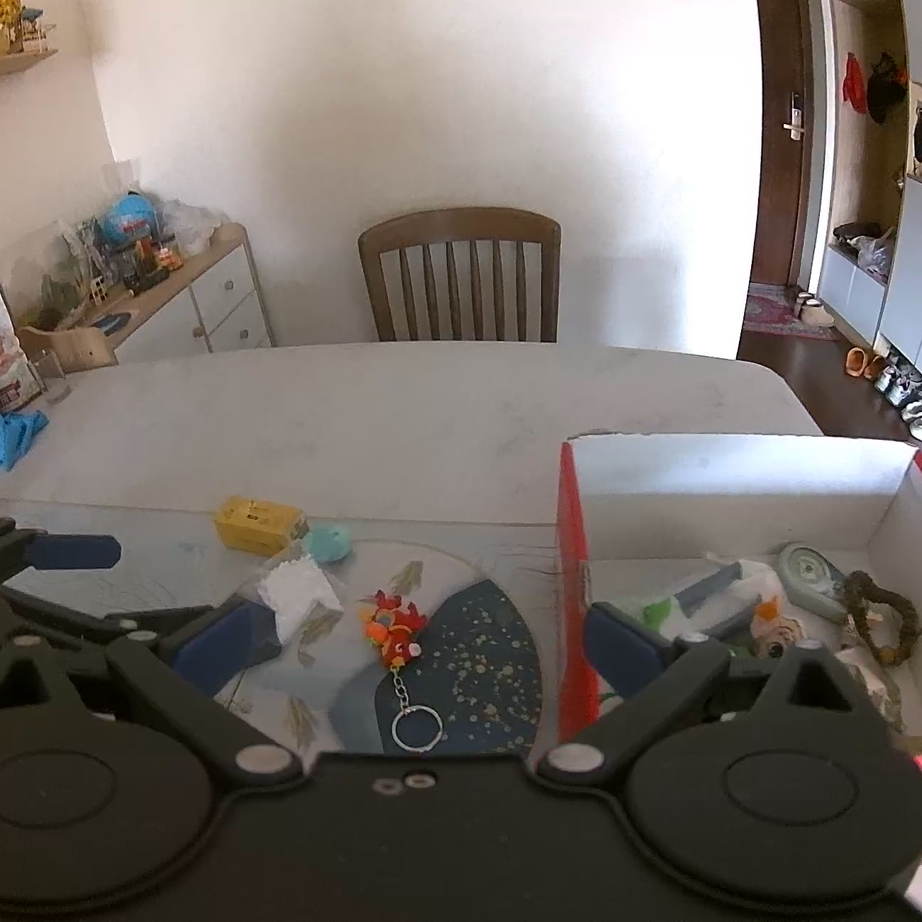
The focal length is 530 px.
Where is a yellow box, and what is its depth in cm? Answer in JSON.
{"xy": [259, 524], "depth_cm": 39.4}
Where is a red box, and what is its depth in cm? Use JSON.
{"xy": [572, 554], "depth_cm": 26.1}
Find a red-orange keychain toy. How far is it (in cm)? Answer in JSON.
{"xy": [393, 621], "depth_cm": 33.5}
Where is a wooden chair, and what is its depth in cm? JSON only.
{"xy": [460, 223], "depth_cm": 107.0}
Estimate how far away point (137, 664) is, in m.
0.07
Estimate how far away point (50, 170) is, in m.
0.84
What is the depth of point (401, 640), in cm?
33.1
